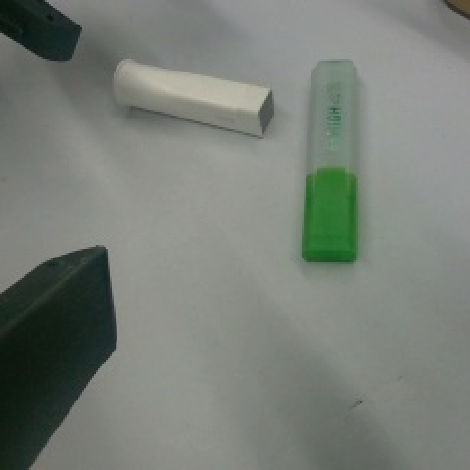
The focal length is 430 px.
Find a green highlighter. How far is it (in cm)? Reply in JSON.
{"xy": [329, 224], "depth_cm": 18.3}
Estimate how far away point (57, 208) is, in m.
0.223
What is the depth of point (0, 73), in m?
0.291
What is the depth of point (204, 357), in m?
0.173
